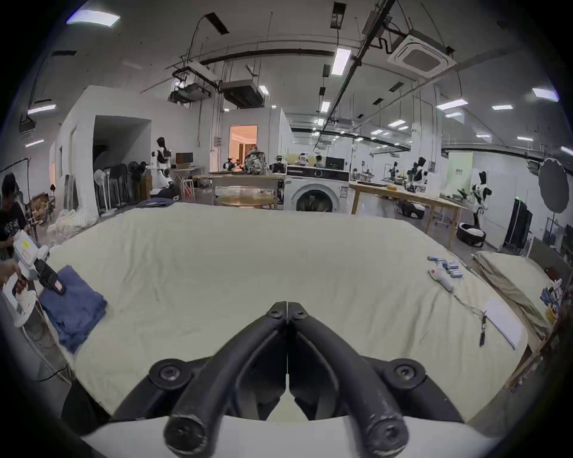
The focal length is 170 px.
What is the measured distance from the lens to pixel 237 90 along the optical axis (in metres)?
3.960

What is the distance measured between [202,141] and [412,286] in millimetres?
6790

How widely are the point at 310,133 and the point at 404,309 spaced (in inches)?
341.38

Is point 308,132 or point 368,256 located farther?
point 308,132

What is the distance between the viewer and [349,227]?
2.764 ft

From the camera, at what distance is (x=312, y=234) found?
73.2cm

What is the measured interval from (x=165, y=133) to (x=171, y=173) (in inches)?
54.57

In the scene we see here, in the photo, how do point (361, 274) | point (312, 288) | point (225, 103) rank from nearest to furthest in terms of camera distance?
1. point (312, 288)
2. point (361, 274)
3. point (225, 103)

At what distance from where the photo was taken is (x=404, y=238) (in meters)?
0.747

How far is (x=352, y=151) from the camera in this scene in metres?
7.100

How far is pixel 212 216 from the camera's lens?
34.53 inches

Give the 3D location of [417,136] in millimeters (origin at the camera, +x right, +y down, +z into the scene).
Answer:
(4952, -3516, 4507)

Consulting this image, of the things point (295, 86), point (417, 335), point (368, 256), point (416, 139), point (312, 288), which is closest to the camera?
point (417, 335)

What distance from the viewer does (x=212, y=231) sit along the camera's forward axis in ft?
2.259

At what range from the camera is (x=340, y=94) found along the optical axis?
179.06 inches

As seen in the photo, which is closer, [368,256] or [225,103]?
[368,256]

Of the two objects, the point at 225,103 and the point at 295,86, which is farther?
the point at 295,86

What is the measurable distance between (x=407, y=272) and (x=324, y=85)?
9.199 m

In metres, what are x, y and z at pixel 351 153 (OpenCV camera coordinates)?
(3.102, -3.610, 7.207)

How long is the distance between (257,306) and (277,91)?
32.831ft

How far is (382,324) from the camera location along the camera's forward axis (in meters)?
0.290

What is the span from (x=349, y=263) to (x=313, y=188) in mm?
1081

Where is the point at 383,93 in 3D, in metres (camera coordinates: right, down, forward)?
(4.728, -6.655, 5.648)
